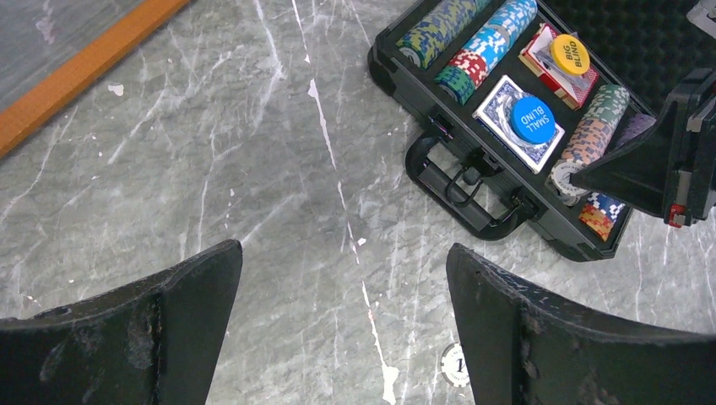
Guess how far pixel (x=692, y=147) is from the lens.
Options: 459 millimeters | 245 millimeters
245 millimeters

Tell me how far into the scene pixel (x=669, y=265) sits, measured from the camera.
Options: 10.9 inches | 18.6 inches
18.6 inches

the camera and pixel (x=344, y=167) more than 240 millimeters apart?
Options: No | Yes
Yes

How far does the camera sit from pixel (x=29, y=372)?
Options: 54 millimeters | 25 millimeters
54 millimeters

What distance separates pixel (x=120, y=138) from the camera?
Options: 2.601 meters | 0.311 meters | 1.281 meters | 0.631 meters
0.311 meters

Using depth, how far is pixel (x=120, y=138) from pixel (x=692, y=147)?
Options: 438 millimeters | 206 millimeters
438 millimeters

